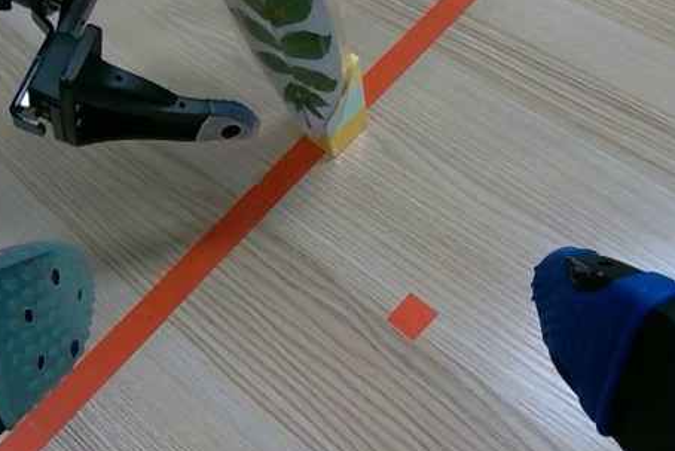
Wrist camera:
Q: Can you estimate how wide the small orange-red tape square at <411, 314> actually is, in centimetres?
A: 2.0 cm
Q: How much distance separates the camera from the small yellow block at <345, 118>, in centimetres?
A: 34.0 cm
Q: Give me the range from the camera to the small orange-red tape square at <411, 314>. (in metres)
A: 0.318 m
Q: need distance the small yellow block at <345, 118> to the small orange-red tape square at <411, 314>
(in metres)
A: 0.120 m
